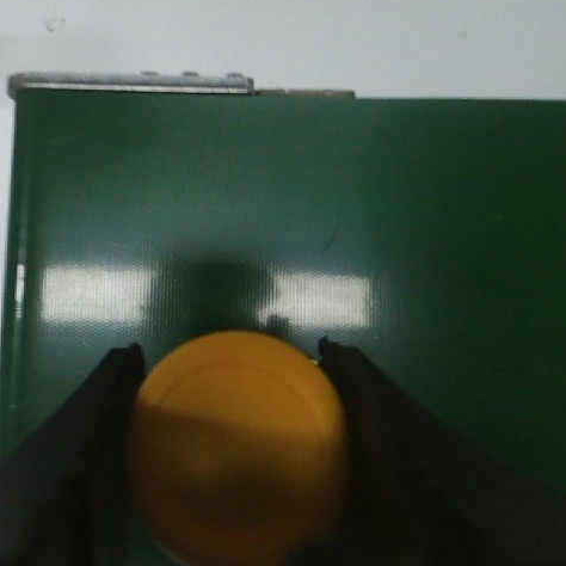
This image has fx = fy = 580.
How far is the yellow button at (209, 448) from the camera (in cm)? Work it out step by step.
True span: about 3.9 cm
Edge pixels: (129, 448), (346, 448)
Apparent span = 346 - 129 = 217 px
Depth = focal length * true span / apparent span = 580 * 3.9 / 217 = 10.4 cm
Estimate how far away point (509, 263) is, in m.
0.184
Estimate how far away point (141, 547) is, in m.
0.172
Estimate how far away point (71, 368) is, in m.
0.183
